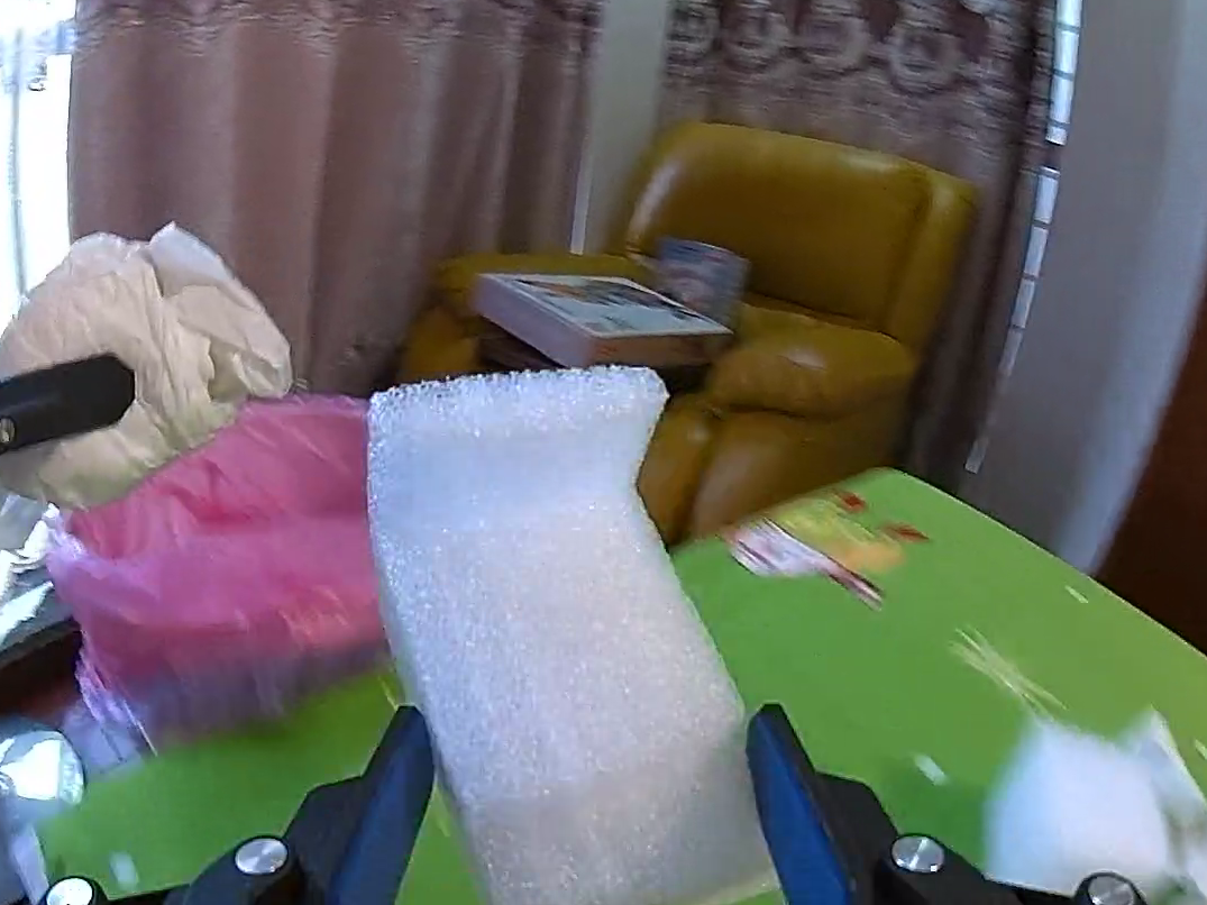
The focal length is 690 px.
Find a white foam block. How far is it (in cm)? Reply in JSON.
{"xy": [572, 686], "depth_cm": 10.4}
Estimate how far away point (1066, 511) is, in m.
1.279
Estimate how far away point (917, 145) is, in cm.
136.0
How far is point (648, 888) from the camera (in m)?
0.096
